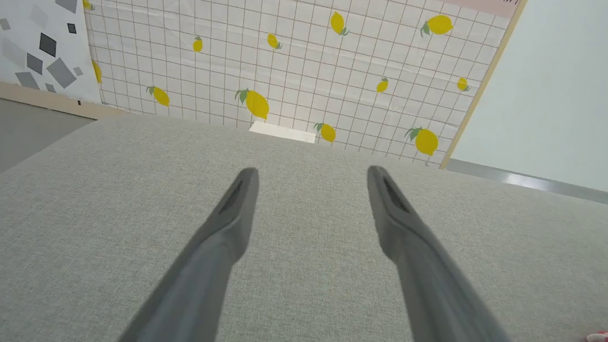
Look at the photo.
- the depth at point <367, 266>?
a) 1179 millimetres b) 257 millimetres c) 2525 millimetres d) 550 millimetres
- b
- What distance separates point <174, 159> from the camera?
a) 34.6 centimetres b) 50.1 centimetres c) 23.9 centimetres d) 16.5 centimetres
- a
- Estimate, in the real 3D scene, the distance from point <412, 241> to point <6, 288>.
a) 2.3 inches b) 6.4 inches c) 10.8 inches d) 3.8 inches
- c
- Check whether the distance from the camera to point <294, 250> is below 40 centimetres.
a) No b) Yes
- b
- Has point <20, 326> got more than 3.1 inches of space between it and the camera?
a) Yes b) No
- a
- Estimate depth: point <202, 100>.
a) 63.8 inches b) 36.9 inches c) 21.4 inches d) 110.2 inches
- b
